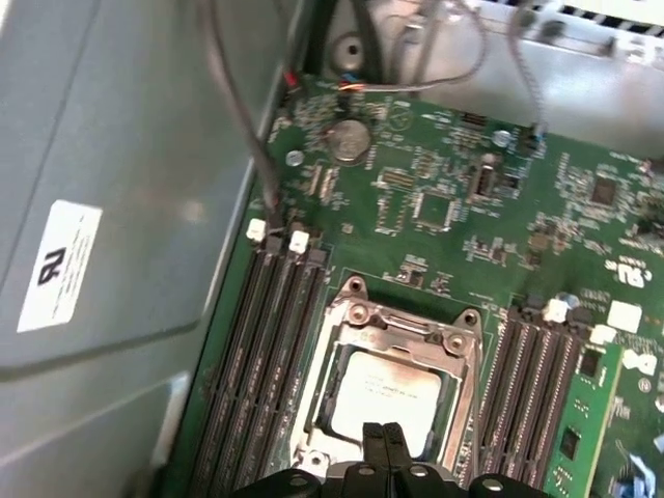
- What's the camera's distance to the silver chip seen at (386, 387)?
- Around 18.5 centimetres.
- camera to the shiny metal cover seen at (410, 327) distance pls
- I'd say 18.8 centimetres.
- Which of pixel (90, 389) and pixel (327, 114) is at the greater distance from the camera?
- That's pixel (327, 114).
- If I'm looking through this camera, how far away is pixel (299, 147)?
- Pixel (299, 147) sits about 20.6 centimetres away.
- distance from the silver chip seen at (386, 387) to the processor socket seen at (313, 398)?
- That's roughly 3.5 centimetres.
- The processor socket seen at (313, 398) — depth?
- Around 19.4 centimetres.
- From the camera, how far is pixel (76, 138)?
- Roughly 9.0 centimetres from the viewpoint.
